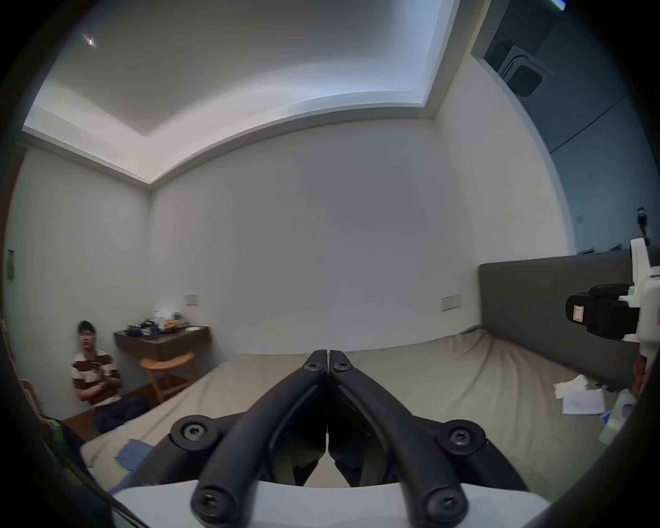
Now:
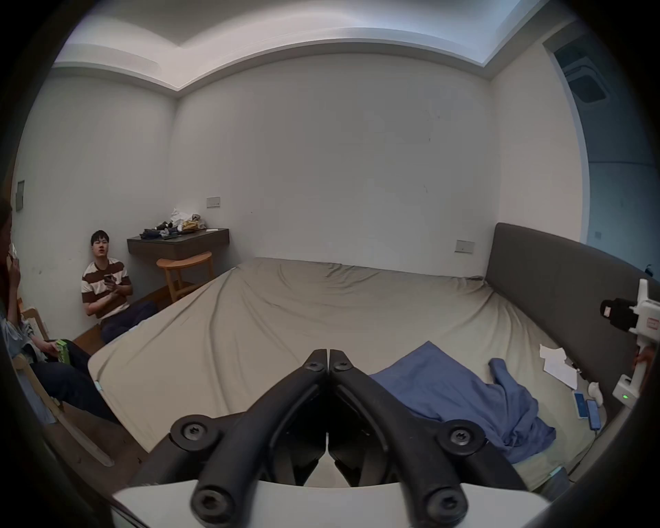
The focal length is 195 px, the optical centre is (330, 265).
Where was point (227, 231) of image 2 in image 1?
[207, 329]
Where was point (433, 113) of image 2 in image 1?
[387, 174]
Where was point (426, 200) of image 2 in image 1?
[398, 268]
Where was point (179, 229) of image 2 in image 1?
[161, 328]
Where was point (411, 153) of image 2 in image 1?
[373, 223]
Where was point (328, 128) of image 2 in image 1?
[287, 215]
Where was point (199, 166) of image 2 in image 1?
[175, 263]
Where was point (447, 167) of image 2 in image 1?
[413, 227]
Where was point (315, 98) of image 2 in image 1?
[271, 185]
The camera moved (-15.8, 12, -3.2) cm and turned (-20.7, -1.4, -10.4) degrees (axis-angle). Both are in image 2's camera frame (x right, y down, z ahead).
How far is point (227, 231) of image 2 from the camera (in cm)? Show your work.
Match in image 1: (207, 329)
Lens distortion: too large to triangulate
Estimated depth ≈ 160.4 cm
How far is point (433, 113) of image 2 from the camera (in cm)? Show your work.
Match in image 1: (387, 174)
Lens distortion: too large to triangulate
Estimated depth ≈ 105.4 cm
